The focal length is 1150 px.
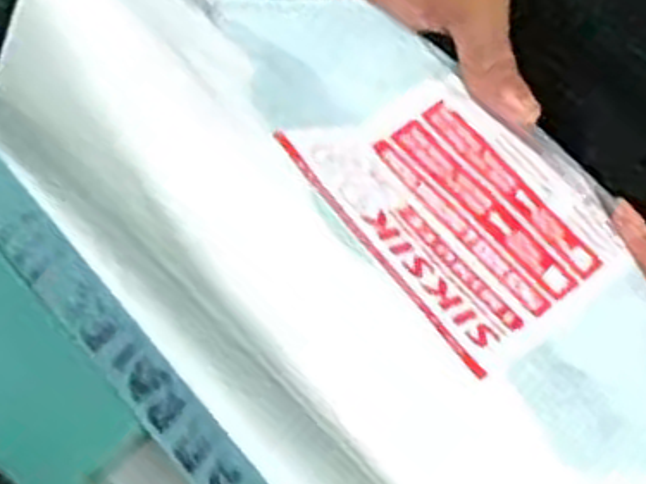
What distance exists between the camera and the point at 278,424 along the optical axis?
361 millimetres

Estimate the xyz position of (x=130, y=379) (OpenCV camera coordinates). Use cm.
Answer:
(-5.5, 4.0, 33.0)

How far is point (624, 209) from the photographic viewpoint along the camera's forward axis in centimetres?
41.3

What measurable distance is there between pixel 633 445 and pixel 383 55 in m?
0.16

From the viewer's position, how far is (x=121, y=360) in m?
0.33

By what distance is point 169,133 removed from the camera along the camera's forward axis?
352 mm

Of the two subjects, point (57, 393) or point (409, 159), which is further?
point (409, 159)

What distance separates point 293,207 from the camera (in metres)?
0.35

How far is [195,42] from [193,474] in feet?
0.43

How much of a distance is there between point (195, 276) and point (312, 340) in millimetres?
42

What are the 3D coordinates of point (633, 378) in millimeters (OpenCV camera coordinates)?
(98, 43, 356)

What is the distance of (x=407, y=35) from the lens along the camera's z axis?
1.377 feet

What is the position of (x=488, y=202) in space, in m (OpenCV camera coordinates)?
(0.056, -0.013, 0.385)

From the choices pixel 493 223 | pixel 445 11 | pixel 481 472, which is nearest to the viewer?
pixel 481 472

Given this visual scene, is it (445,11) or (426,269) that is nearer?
(426,269)

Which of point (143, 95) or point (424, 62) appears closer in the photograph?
point (143, 95)

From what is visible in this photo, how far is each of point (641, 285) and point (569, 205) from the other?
3.8 centimetres

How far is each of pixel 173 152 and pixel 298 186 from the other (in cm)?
3.9

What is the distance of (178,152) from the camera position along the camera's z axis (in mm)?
352

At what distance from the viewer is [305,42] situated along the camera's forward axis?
41.0cm

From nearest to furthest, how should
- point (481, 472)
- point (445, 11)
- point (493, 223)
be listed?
point (481, 472)
point (493, 223)
point (445, 11)

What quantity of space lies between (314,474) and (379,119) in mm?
124

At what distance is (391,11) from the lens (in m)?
0.43
